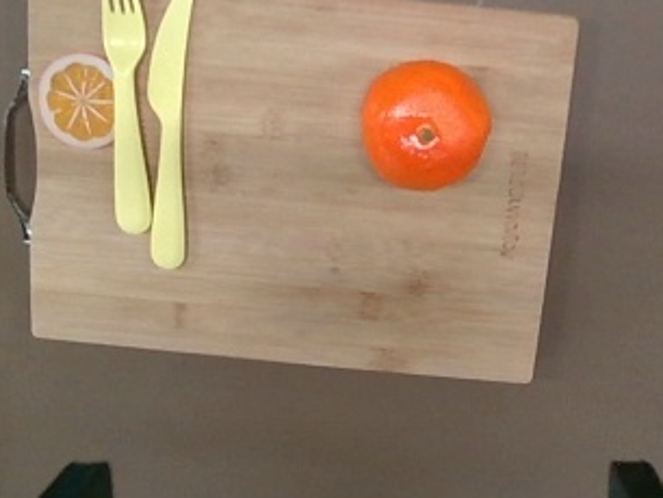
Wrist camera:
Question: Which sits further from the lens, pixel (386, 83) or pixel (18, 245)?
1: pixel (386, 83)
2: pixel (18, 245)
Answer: 2

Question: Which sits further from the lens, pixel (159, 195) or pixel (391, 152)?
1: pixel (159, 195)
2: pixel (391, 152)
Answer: 1

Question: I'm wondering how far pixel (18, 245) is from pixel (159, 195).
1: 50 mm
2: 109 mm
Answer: 2

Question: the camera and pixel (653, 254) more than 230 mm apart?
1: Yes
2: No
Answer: 1

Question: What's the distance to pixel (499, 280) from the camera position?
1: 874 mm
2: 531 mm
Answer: 2

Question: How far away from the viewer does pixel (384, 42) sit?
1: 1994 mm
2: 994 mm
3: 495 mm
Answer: 3

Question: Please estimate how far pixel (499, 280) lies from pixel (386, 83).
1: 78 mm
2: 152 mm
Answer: 2

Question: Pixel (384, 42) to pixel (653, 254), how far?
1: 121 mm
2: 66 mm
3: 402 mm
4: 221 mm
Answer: 4

